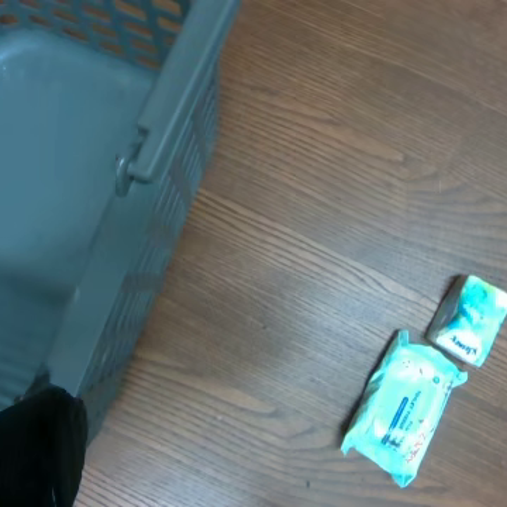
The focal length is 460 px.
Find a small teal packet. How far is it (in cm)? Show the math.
Position in the image: (416, 378)
Endpoints: (374, 461), (434, 348)
Apparent size = sqrt((434 - 374)**2 + (461 - 348)**2) = 128 px
True size ~ 11.8 cm
Depth = focal length * true size / apparent size = 460 * 11.8 / 128 = 42.4 cm
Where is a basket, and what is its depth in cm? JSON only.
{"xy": [31, 104], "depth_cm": 42.4}
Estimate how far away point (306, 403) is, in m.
0.439
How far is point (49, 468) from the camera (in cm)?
8.7
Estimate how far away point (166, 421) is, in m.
0.428
